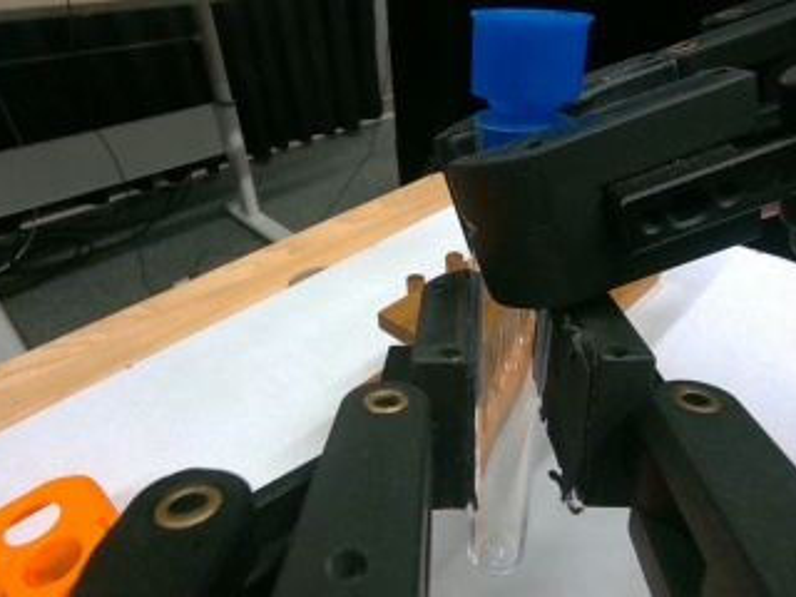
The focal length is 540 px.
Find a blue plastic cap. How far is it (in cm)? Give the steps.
Location: (528, 60)
Endpoints: (471, 78), (583, 78)
Size in pixels = 583 - 471 = 112 px
Physical size ≈ 1.5 cm
Depth = focal length · physical size / size in pixels = 540 · 1.5 / 112 = 7.2 cm
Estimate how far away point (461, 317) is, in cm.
8.6
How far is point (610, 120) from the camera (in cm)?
6.9
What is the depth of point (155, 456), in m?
0.28
